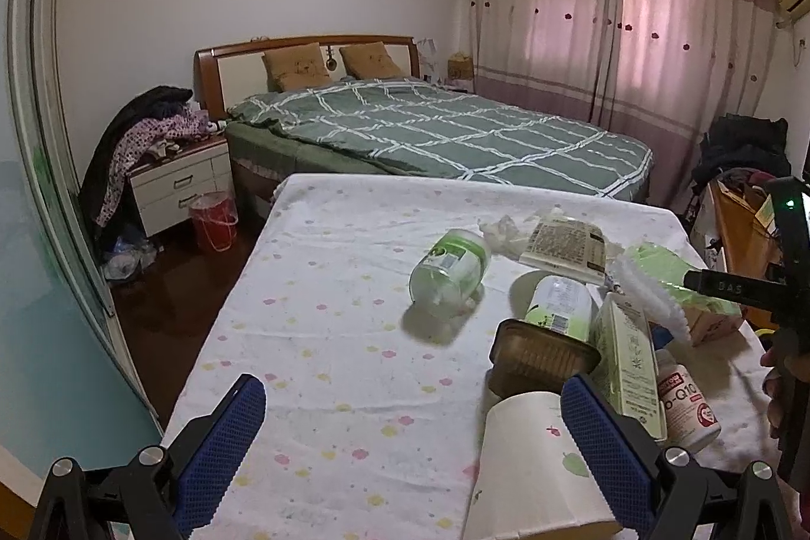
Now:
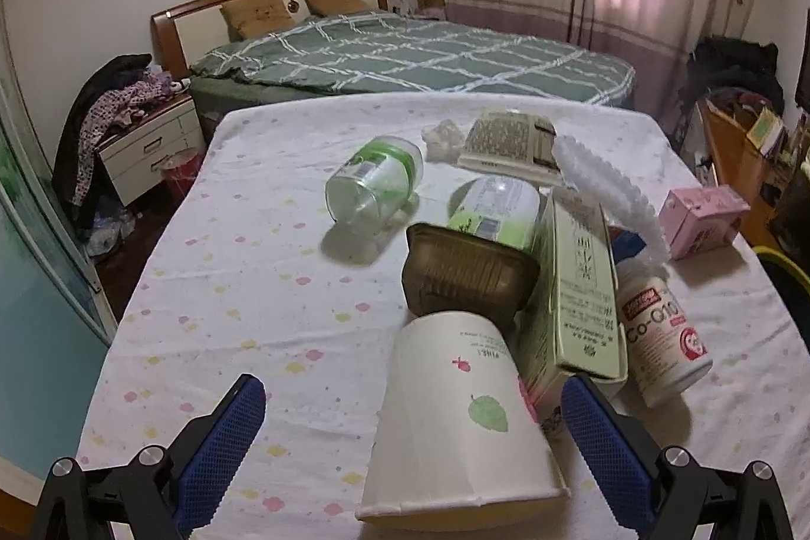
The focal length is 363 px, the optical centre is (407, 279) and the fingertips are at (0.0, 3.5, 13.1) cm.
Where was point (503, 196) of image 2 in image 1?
[566, 296]
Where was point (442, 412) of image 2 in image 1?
[545, 465]
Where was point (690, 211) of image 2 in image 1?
[705, 307]
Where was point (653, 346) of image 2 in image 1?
[677, 417]
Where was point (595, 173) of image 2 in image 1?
[644, 286]
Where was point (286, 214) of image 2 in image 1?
[364, 289]
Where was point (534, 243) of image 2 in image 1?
[592, 336]
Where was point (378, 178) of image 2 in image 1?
[460, 270]
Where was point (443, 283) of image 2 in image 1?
[532, 368]
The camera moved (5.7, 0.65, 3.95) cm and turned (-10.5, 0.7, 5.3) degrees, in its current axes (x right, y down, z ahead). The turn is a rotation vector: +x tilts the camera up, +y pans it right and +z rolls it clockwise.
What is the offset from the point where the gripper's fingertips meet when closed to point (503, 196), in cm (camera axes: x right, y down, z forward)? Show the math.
Same point in image 1: (566, 296)
Lens distortion: too large to triangulate
Depth by eye ≈ 21.6 cm
Right of the camera ≈ 6.0 cm
Down from the camera ≈ -5.2 cm
From the fingertips = (right, down, depth) − fingertips = (6.0, -5.2, 21.6) − (0.0, 3.5, 13.1) = (6.0, -8.7, 8.5) cm
Between the fingers? no
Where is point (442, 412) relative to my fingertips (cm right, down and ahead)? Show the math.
Same point in image 1: (545, 465)
Lens distortion: too large to triangulate
Depth by eye ≈ 12.2 cm
Right of the camera ≈ 1.3 cm
Down from the camera ≈ 4.7 cm
From the fingertips = (right, down, depth) − fingertips = (1.3, 4.7, 12.2) − (0.0, 3.5, 13.1) = (1.3, 1.2, -0.9) cm
Between the fingers? yes
